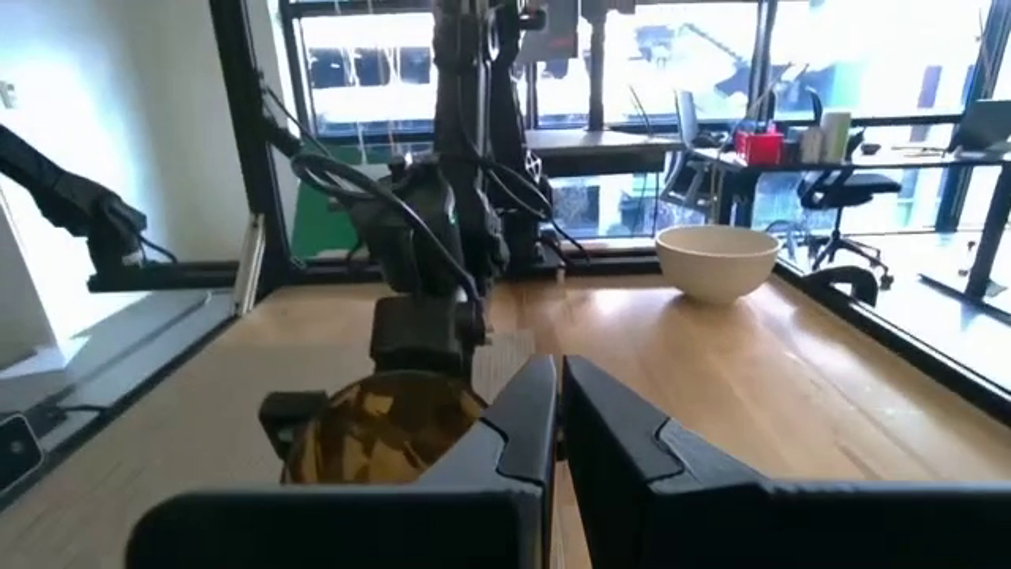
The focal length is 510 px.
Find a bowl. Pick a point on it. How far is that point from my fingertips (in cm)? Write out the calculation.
Where the fingertips would meet: at (563, 373), depth ≈ 10.9 cm
Bowl: at (717, 258), depth ≈ 60.6 cm
Ahead = object depth − fingertip depth = 60.6 − 10.9 = 49.7 cm
Right of the fingertips ≈ 23.2 cm
Down from the fingertips ≈ -5.1 cm
Straight-line distance = √(ahead² + right² + down²) = √(49.7² + 23.2² + (-5.1)²) = 55.1 cm
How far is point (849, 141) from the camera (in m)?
2.272
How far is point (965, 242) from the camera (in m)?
3.390
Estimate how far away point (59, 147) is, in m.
2.591
